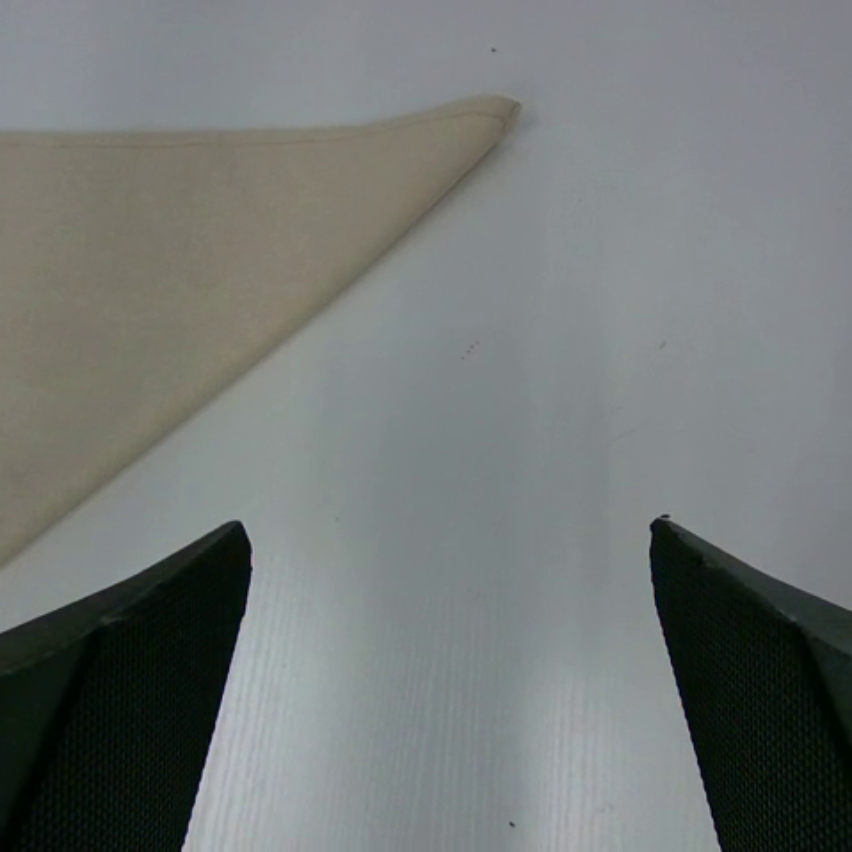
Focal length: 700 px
(1) How far off is the cloth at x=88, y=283 from the hand's fingertips? A rough figure will do.
Solution: Distance is 350 millimetres.
